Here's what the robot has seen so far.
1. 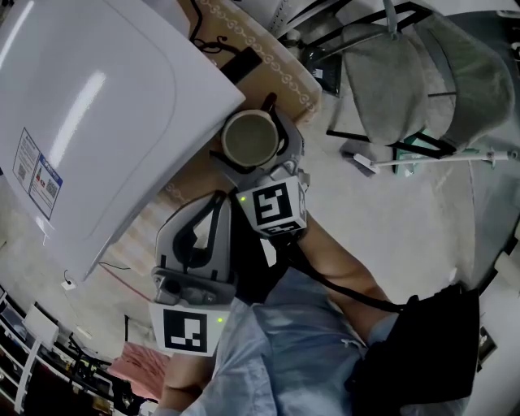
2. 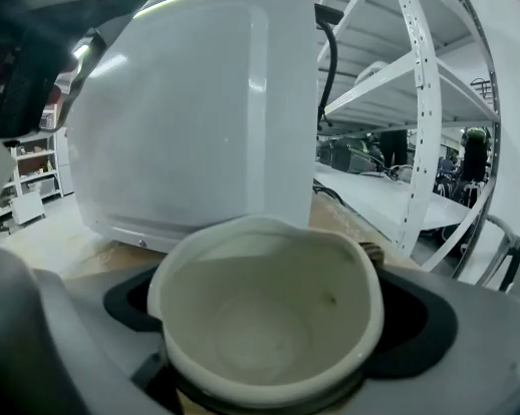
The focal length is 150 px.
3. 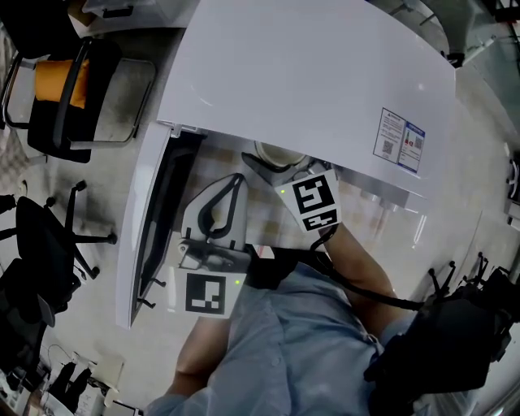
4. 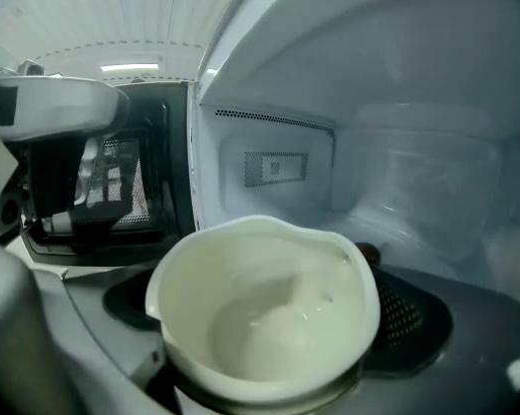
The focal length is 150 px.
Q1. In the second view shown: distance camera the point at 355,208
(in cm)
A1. Looks like 48.5 centimeters.

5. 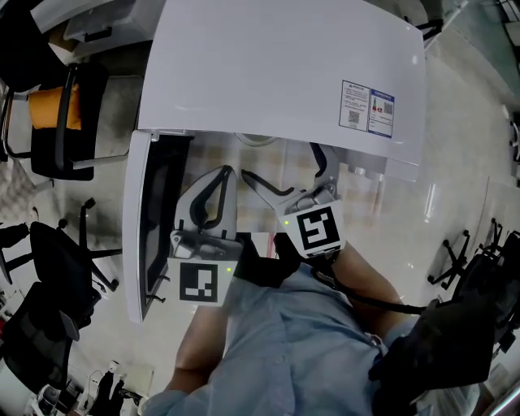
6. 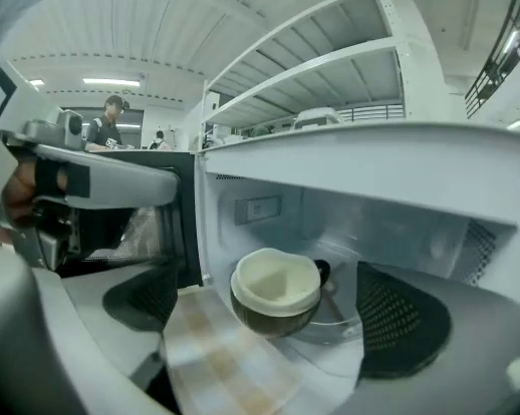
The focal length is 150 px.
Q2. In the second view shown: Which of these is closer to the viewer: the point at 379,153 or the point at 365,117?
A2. It looks like the point at 365,117 is nearer.

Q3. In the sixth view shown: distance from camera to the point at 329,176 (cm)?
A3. Roughly 7.0 centimeters.

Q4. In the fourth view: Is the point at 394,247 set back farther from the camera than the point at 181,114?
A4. yes

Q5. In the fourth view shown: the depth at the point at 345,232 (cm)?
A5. That's 23.2 centimeters.

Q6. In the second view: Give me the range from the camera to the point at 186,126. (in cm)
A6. I'd estimate 9.8 centimeters.

